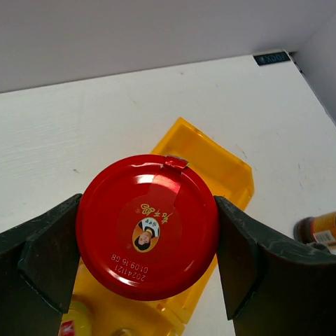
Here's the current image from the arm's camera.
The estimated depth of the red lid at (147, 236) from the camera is 12.2 cm.
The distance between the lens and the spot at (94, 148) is 45.7 cm.
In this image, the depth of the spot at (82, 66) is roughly 47.3 cm.
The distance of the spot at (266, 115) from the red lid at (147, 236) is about 54.9 cm.
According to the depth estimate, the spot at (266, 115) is 60.2 cm from the camera.
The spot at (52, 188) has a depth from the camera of 41.2 cm.
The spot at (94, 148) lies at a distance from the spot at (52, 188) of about 9.4 cm.
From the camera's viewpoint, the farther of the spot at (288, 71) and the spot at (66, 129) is the spot at (288, 71).
